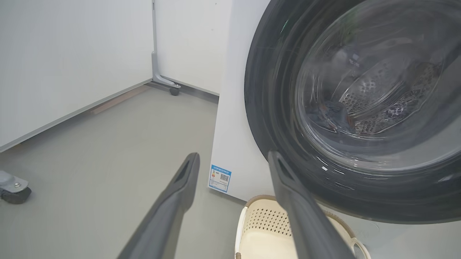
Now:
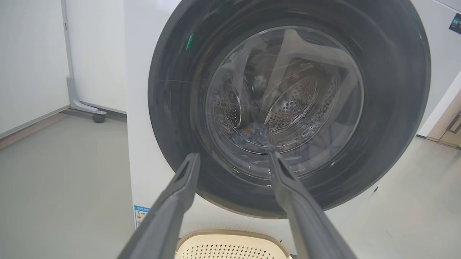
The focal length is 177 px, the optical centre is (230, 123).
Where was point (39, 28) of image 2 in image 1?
[133, 9]
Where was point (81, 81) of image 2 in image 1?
[162, 57]
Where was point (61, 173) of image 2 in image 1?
[150, 132]
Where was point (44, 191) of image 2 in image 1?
[138, 144]
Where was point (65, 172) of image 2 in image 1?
[152, 132]
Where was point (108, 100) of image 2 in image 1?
[183, 75]
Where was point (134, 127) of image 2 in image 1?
[225, 94]
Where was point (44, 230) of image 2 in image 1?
[139, 173]
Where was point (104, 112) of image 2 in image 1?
[179, 86]
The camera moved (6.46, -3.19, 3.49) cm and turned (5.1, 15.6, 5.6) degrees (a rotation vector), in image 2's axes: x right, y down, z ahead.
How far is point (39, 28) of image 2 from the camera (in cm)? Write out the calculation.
Match in image 1: (133, 9)
Lens distortion: too large to triangulate
Depth ≈ 66.6 cm
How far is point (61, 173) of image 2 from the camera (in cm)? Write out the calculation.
Match in image 1: (150, 132)
Lens distortion: too large to triangulate
Depth ≈ 58.4 cm
